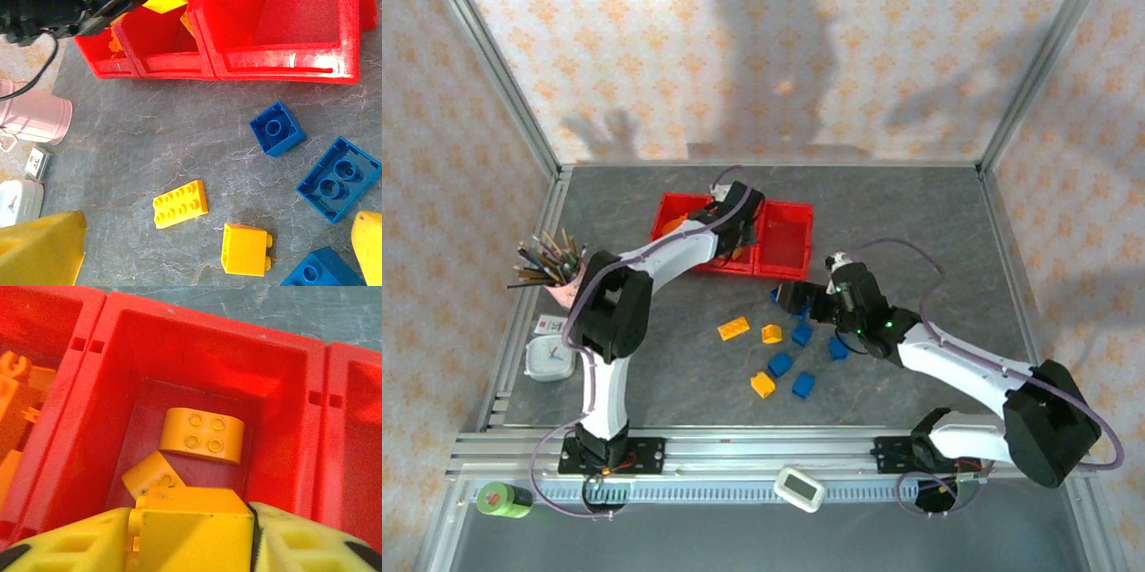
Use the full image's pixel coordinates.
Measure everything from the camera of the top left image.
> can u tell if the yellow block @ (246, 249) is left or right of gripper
Right.
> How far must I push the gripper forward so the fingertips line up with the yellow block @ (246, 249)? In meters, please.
Approximately 0.066 meters.
